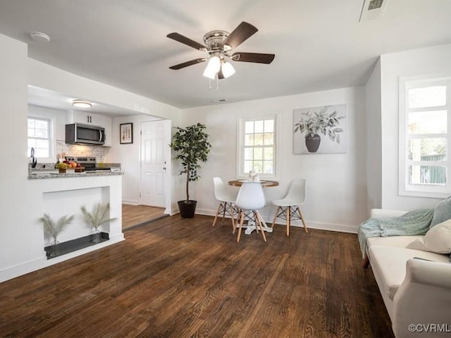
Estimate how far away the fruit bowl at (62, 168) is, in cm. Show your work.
Edge pixels: (55, 168), (72, 168)
True span ≈ 22.5 cm
Span in the image = 72 − 55 = 17 px
Focal length ≈ 240 px
Distance from the camera = focal length × true span / span in the image = 240 × 22.5 / 17 = 317.6 cm
